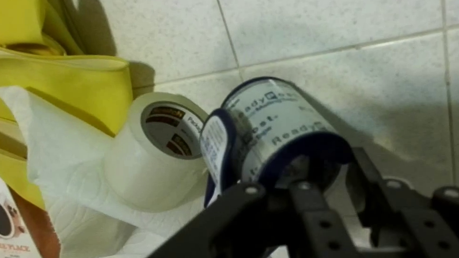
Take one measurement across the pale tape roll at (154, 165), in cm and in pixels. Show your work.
Actual span ≈ 7.0 cm
Edge pixels: (154, 92), (155, 211)
Span in the image = √((155 - 154)² + (211 - 92)²) = 119 px
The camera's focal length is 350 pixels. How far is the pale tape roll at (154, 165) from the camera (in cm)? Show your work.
Depth = focal length · actual span / span in the image = 350 · 7.0 / 119 = 20.6 cm
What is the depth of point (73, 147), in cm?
19.7
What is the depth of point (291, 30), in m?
0.183
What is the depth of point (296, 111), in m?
0.165
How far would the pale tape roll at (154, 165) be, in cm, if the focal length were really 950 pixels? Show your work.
Depth = focal length · actual span / span in the image = 950 · 7.0 / 119 = 55.9 cm
